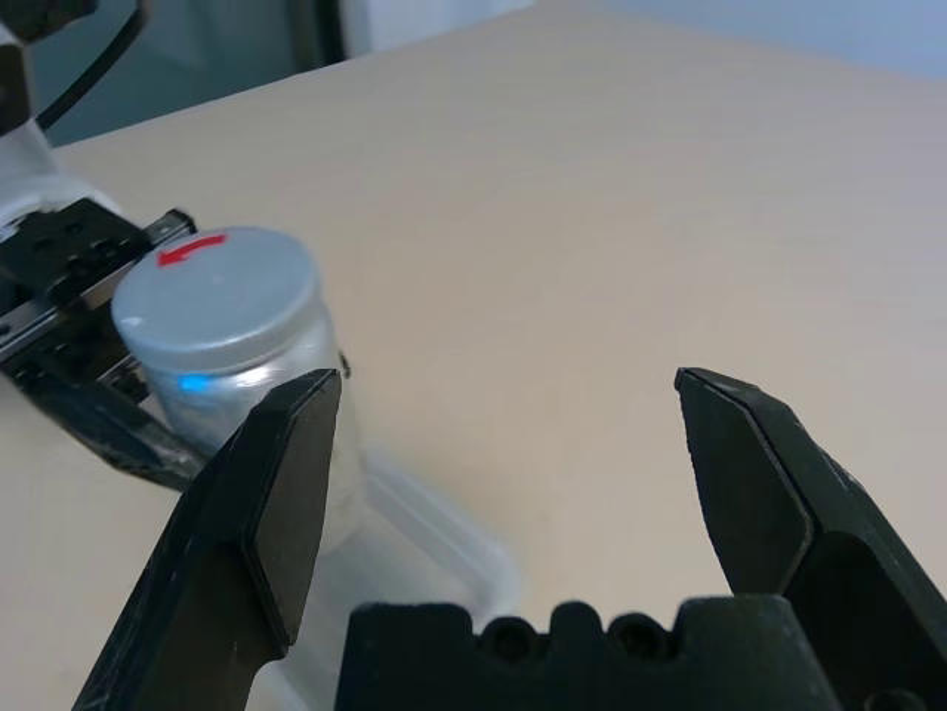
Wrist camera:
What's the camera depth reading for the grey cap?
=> 150 millimetres
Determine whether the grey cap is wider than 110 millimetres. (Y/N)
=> N
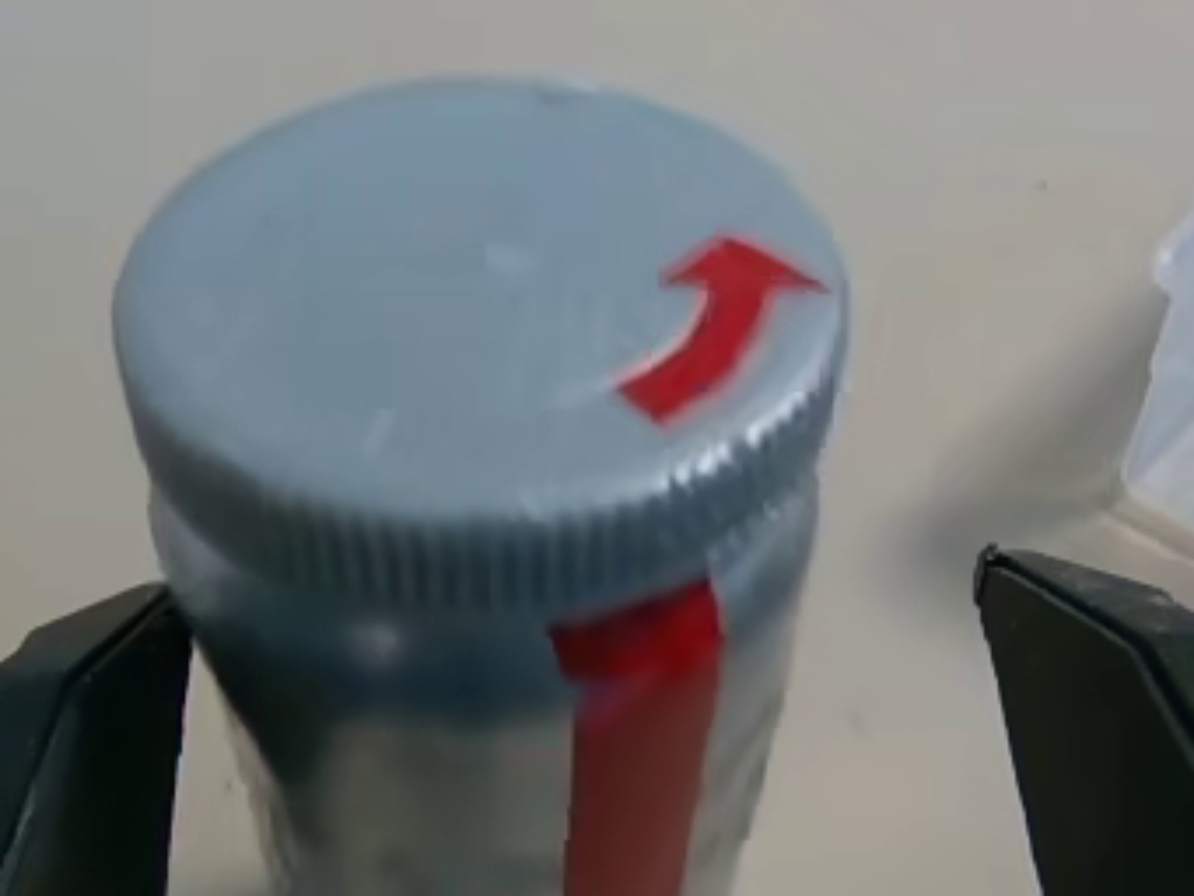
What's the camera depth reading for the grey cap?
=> 95 millimetres
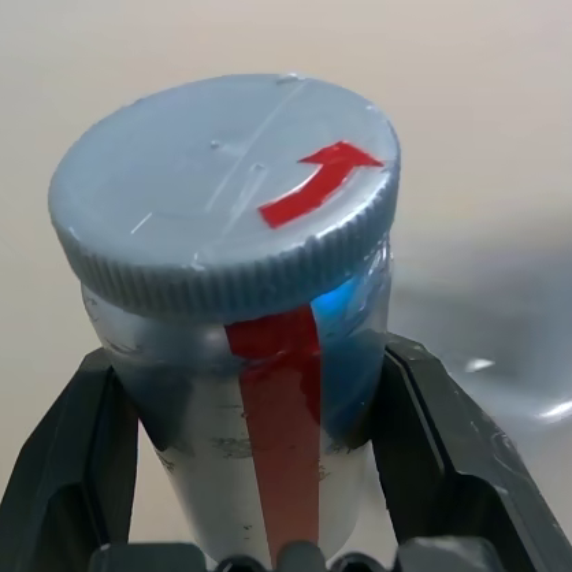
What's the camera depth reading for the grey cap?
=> 76 millimetres
